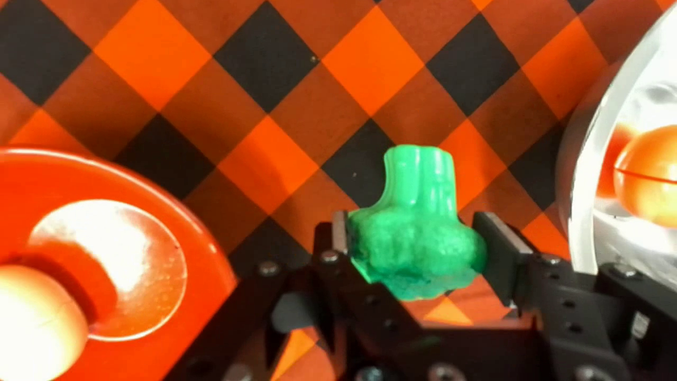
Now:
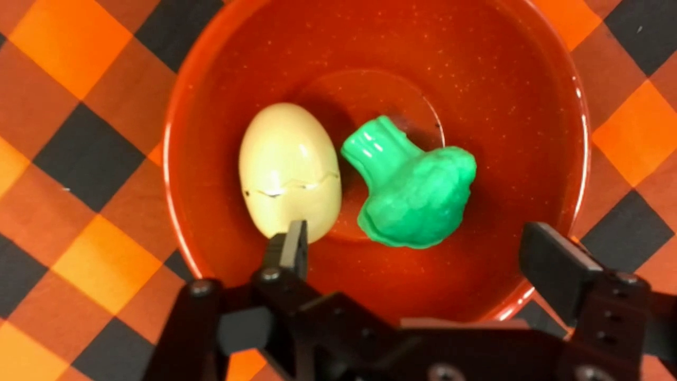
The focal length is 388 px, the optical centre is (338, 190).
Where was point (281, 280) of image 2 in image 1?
on the gripper
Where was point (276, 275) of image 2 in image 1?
on the gripper
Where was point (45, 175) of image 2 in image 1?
out of view
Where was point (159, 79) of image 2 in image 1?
out of view
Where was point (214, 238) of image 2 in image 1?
out of view
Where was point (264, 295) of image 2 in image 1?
on the gripper
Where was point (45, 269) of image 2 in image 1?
out of view
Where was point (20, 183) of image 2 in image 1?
out of view
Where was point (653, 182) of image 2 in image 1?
hidden
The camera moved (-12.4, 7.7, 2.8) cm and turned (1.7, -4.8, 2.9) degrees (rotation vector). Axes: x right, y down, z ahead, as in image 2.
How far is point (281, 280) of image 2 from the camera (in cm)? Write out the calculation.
In image 1: it moves with the camera, so can't triangulate
Depth ~ 11.2 cm
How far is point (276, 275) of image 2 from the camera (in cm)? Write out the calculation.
In image 1: it moves with the camera, so can't triangulate
Depth ~ 11.4 cm
